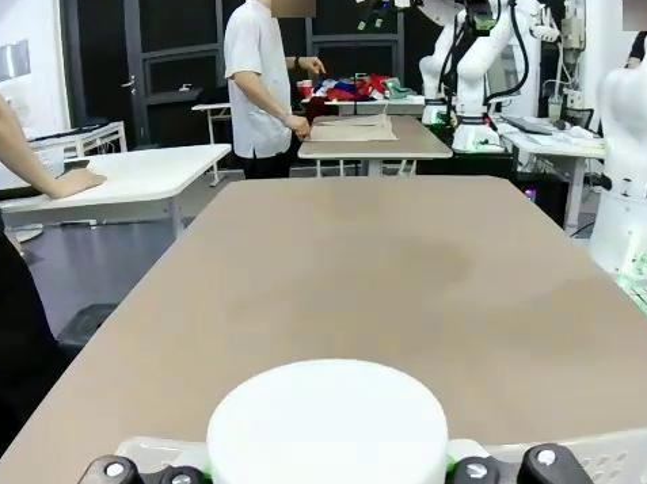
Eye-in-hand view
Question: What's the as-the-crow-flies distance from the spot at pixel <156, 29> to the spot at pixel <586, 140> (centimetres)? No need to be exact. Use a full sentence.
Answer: The vector from the spot at pixel <156, 29> to the spot at pixel <586, 140> has a length of 425 centimetres.

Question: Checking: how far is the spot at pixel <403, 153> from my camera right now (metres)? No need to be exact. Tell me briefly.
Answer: The spot at pixel <403, 153> sits 1.83 metres from the camera.

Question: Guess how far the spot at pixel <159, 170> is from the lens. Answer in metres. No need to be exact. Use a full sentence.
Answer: The camera is separated from the spot at pixel <159, 170> by 1.25 metres.

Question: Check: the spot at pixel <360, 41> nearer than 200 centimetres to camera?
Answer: No

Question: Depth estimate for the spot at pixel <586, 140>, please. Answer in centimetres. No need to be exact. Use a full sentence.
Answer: The estimated depth of the spot at pixel <586, 140> from the camera is 204 centimetres.

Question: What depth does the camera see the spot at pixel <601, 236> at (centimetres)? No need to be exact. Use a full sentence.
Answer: The estimated depth of the spot at pixel <601, 236> from the camera is 84 centimetres.

